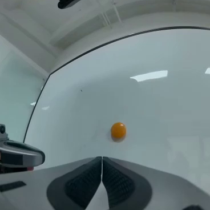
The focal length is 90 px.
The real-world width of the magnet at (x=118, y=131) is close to 2.8 cm.
